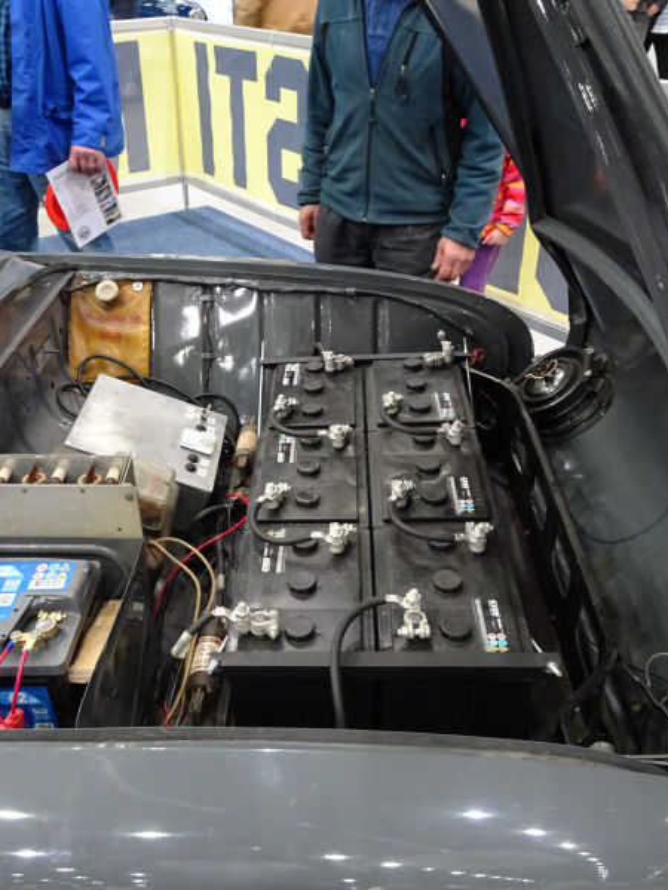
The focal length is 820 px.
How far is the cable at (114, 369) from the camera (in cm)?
173.0
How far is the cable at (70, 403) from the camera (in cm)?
170.0
